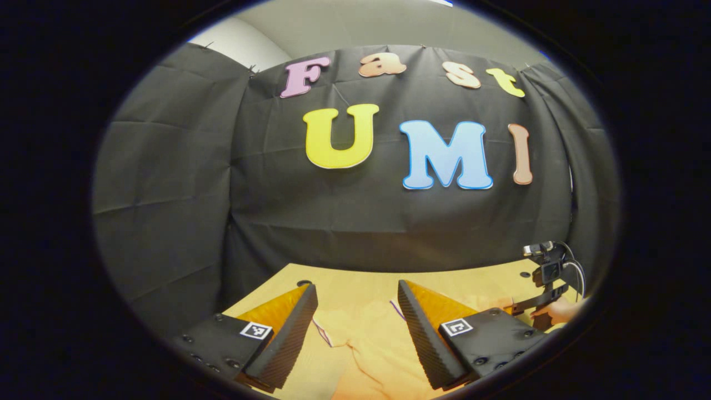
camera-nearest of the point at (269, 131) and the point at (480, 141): the point at (480, 141)
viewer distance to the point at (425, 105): 626 mm
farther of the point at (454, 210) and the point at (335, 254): the point at (335, 254)
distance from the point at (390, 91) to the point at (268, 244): 1062 mm
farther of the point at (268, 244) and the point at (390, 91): the point at (268, 244)
